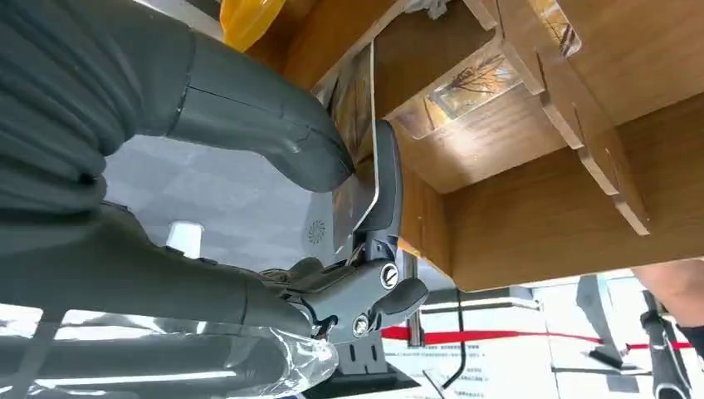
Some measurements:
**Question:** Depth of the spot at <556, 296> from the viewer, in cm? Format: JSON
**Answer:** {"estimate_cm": 538.0}

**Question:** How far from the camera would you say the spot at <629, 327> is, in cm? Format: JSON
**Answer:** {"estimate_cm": 453.2}

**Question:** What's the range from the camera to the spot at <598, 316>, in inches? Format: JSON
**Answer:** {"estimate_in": 112.3}

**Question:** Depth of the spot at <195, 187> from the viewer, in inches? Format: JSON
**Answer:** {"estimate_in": 83.7}

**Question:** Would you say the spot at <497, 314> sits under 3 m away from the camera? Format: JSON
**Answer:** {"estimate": false}

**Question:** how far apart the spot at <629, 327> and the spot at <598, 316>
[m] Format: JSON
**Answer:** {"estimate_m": 2.394}

